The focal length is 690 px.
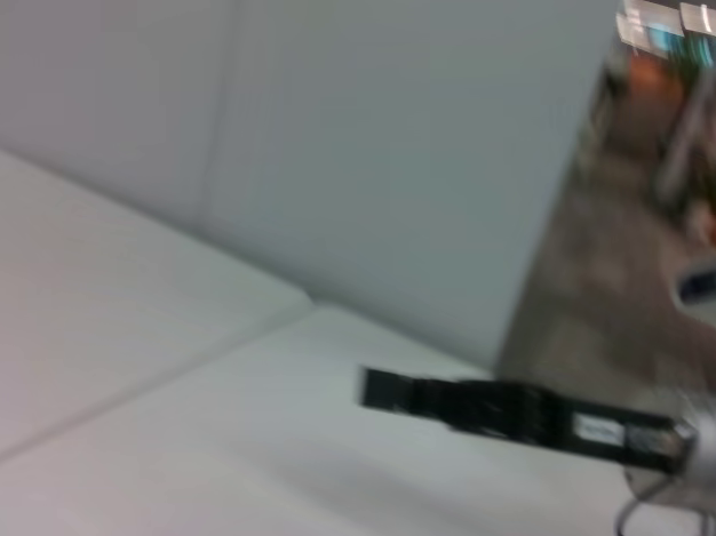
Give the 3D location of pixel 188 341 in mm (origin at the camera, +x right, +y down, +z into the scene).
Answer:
(-157, 68, 642)

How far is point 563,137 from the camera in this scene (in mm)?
688

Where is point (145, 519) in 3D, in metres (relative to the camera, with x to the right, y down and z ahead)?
(-0.125, 0.149, 0.413)

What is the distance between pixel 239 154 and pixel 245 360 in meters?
0.299

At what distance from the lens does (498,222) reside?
731 millimetres

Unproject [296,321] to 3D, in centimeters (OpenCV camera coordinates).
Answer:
(-6.7, 5.9, 75.9)

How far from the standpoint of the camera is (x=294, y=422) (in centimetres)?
56.5

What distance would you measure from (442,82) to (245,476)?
1.453 ft

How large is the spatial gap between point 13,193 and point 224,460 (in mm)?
558

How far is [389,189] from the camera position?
770 millimetres

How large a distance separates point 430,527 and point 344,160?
1.401ft

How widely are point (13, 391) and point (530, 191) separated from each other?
0.500m

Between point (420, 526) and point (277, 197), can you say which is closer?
point (420, 526)

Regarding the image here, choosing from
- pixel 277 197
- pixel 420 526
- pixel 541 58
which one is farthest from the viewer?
pixel 277 197

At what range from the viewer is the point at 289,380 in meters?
0.629

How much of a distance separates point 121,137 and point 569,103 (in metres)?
0.554

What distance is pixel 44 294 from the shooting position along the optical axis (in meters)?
0.641

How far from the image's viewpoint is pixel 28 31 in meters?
0.920

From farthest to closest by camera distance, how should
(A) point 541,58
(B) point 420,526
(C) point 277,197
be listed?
(C) point 277,197 → (A) point 541,58 → (B) point 420,526

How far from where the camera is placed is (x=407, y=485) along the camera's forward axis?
53.0 cm

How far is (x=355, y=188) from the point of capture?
786 mm

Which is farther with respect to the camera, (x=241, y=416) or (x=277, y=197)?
(x=277, y=197)

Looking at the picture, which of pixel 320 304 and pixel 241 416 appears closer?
pixel 241 416
